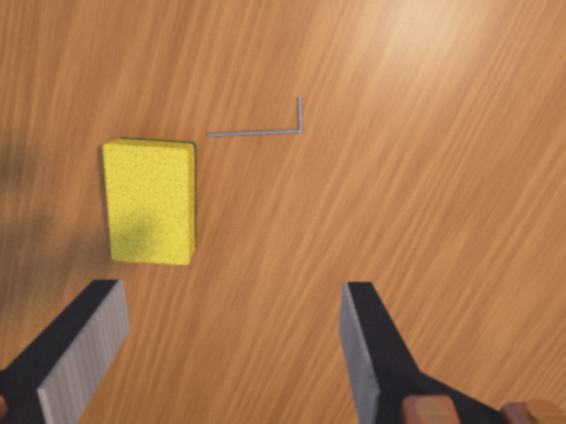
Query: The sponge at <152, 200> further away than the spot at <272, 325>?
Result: no
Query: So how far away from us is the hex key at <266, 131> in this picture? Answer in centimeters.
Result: 31.1 cm
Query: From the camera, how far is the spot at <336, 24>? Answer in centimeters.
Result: 28.9 cm
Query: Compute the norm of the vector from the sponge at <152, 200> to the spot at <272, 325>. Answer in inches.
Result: 6.5 in
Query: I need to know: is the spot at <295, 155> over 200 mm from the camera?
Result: yes
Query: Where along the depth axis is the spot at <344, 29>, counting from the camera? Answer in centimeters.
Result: 29.0 cm
